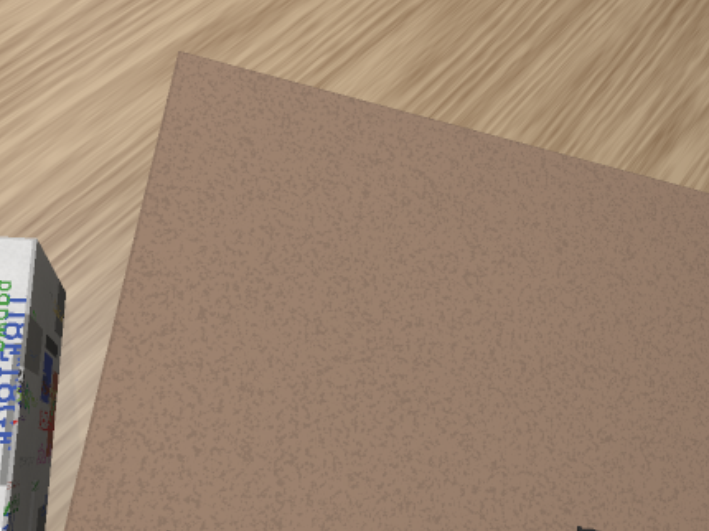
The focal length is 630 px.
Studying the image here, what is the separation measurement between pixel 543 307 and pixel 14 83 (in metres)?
0.190

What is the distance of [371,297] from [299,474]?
4.6 cm

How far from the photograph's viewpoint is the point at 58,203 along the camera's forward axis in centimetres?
21.0

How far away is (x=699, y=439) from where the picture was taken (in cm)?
17.8

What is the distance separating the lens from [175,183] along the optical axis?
0.152 metres

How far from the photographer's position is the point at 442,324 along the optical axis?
6.45 inches

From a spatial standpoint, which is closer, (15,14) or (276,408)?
(276,408)

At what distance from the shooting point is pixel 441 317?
16.4 centimetres

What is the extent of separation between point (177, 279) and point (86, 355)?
0.074 m

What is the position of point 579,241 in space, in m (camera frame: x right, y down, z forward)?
(0.065, -0.007, 0.184)

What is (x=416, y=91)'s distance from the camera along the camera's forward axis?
0.266 meters

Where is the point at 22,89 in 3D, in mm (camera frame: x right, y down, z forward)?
(-115, -61, 216)

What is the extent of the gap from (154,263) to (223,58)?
12.5 cm

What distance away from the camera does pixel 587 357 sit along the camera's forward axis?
0.174 metres

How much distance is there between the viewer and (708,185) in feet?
0.989

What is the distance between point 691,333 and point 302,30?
0.592 ft

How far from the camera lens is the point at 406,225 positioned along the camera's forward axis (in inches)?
6.63

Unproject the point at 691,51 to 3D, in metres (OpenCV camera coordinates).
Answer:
(0.171, -0.108, 0.323)
